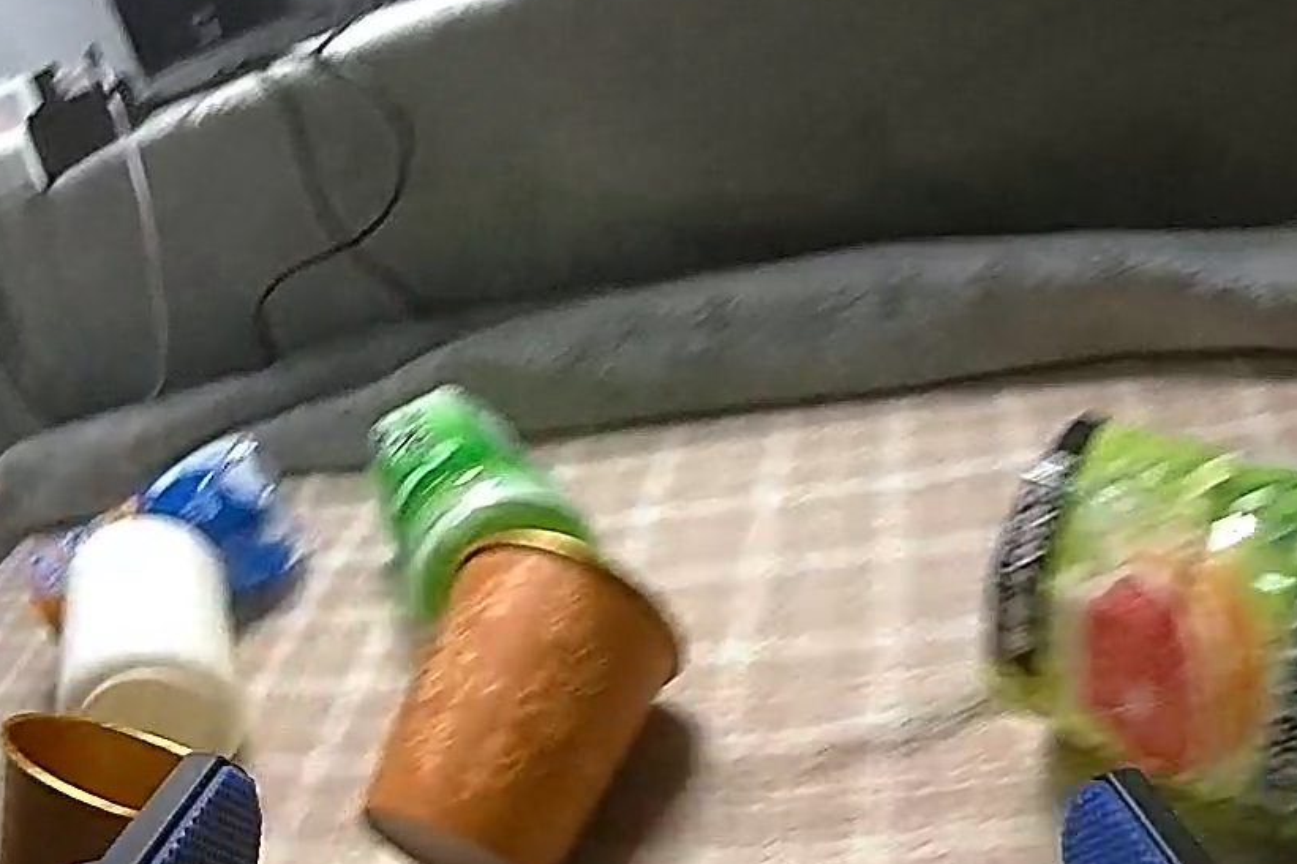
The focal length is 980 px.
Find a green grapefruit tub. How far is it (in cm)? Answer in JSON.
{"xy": [1218, 635], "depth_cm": 16.5}
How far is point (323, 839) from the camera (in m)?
0.285
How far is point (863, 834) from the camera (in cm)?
23.3
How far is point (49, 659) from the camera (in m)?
0.420
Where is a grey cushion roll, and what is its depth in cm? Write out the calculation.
Position in the image: (808, 335)
Edges: (728, 271), (748, 410)
Apparent size = √((748 - 728)² + (410 - 271)²) = 140 px
Actual size ≈ 5.8 cm
Distance = focal length × actual size / apparent size = 980 × 5.8 / 140 = 40.6 cm
